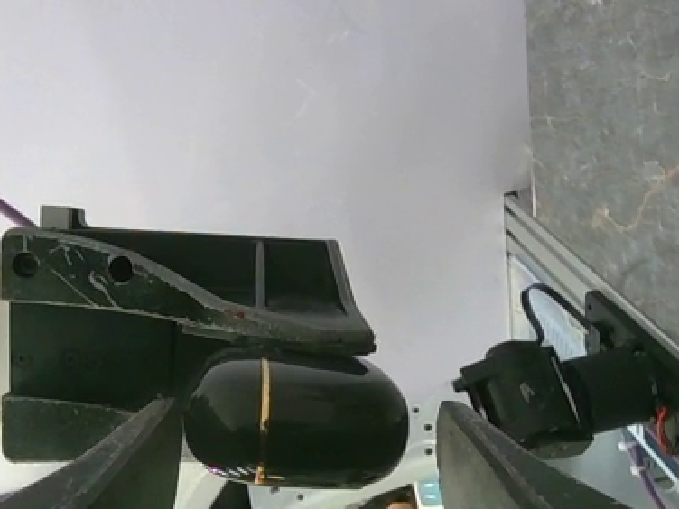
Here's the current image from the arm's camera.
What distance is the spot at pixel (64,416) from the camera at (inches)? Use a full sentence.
The spot at pixel (64,416) has a depth from the camera of 8.1in.
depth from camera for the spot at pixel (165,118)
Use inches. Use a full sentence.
The camera sees the spot at pixel (165,118) at a depth of 28.4in.
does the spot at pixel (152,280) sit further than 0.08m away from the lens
Yes
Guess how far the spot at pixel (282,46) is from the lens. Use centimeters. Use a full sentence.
In camera coordinates, the spot at pixel (282,46) has a depth of 71.4cm.
